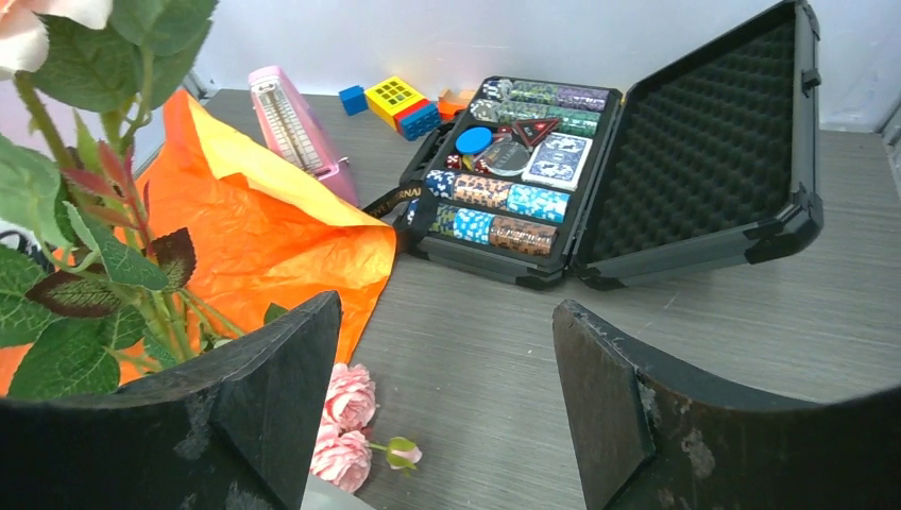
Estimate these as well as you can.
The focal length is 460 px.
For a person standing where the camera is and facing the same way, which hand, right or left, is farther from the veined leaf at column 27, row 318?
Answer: right
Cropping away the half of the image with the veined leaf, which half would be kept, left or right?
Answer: right
